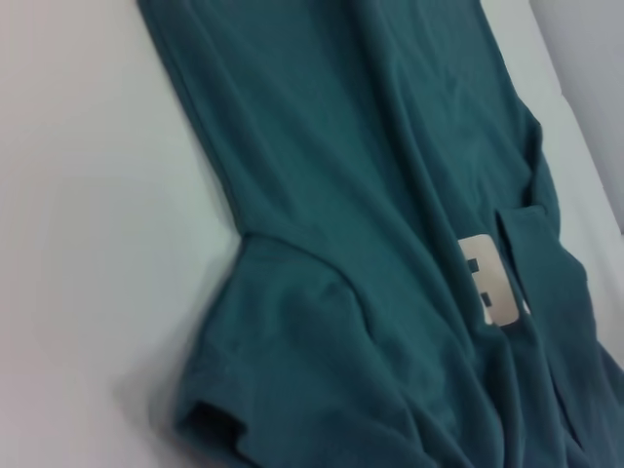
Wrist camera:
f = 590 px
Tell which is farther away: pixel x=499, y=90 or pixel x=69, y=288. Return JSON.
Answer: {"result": "pixel x=499, y=90"}
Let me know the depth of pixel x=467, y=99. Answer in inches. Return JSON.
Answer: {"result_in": 19.0}
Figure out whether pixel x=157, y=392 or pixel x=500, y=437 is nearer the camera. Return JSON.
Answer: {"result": "pixel x=157, y=392"}
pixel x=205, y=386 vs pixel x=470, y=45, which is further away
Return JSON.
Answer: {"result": "pixel x=470, y=45"}
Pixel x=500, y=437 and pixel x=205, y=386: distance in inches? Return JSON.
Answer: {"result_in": 6.9}
